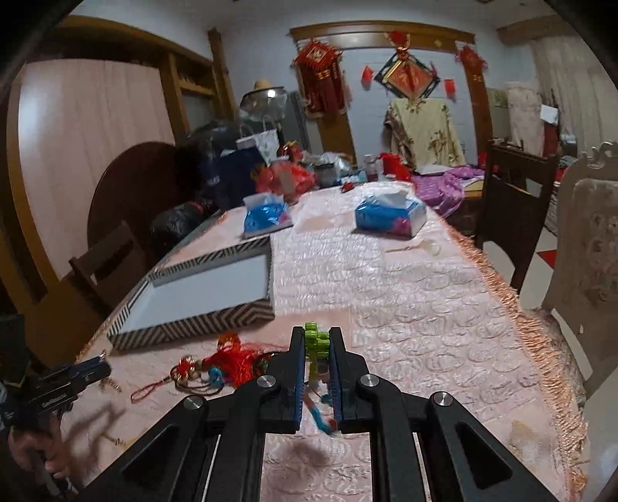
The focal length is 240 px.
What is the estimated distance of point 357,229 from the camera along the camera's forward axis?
1.691 ft

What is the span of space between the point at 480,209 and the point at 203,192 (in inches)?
59.39

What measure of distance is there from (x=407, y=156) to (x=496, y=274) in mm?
2697

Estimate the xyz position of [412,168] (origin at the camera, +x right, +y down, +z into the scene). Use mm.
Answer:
(1156, -1198, 2339)

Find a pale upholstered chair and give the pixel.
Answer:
(587, 251)

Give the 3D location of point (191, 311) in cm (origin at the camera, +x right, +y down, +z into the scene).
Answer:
(-20.8, 6.4, 37.6)

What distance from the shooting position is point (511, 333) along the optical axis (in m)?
0.195

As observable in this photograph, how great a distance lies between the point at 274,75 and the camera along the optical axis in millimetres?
2058

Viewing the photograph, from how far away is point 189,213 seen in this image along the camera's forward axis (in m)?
1.043

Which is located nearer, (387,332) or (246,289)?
(387,332)

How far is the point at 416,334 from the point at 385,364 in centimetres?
5.4

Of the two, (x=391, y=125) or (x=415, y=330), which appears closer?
(x=415, y=330)

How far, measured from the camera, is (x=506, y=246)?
659 mm

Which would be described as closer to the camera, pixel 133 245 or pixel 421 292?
pixel 421 292

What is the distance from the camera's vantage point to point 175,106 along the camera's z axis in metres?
1.344

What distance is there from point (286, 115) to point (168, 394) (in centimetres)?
216.2

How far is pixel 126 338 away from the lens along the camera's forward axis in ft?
0.997

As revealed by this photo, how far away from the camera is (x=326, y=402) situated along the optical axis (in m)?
0.201
